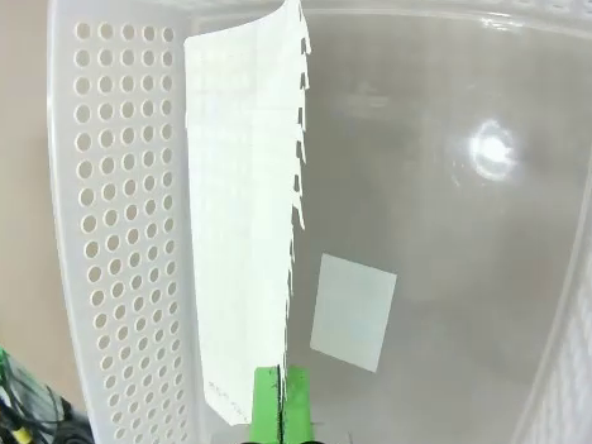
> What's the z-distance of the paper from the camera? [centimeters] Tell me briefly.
Roughly 20.9 cm.
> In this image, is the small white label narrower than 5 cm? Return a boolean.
true
